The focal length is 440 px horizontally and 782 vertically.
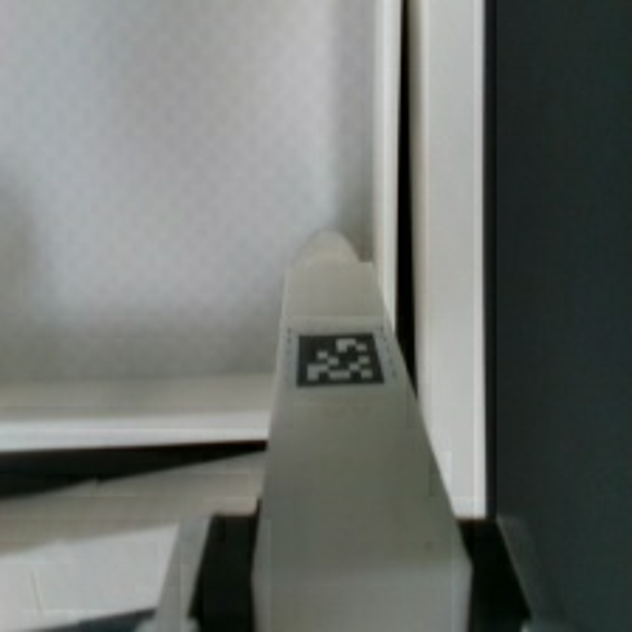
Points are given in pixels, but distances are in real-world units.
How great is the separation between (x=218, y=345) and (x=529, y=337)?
5.49 inches

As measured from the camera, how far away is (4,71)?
185 millimetres

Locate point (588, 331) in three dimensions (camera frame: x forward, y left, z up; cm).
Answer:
(20.0, -12.0, -0.5)

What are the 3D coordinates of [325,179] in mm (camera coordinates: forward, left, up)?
(190, -2, 32)

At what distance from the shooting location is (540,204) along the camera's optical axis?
7.59 inches

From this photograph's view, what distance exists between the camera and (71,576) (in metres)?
0.187

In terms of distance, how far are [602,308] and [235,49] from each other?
0.563 ft

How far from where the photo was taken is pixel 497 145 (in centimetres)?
18.9

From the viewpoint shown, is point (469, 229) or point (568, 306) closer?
point (469, 229)

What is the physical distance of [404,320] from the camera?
0.198 metres

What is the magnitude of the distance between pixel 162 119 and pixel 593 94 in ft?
0.593

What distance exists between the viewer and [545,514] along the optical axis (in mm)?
213

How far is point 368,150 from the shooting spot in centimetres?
18.9

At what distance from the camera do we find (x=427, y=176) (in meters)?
0.164

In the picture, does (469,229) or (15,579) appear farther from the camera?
(15,579)

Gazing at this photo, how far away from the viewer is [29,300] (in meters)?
0.198

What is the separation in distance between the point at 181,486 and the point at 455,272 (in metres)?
0.125

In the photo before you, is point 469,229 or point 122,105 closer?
point 469,229

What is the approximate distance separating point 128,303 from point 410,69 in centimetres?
13.3

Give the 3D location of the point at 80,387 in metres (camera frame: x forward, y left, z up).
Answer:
(0.202, 0.108, -0.020)

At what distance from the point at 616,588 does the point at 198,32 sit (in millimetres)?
242
